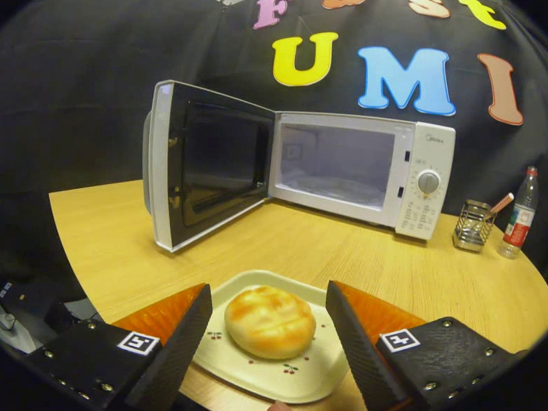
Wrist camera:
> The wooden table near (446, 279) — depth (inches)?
The camera is 10.1 inches from the wooden table near (446, 279).
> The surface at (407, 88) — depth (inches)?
Maybe 21.9 inches.
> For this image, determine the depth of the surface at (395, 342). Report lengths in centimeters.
Somewhere near 6.4 centimeters.
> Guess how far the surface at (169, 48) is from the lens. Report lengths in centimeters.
The surface at (169, 48) sits about 75.5 centimeters away.
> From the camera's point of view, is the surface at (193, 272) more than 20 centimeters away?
yep
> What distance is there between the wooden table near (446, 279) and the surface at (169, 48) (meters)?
roughly 1.332 meters
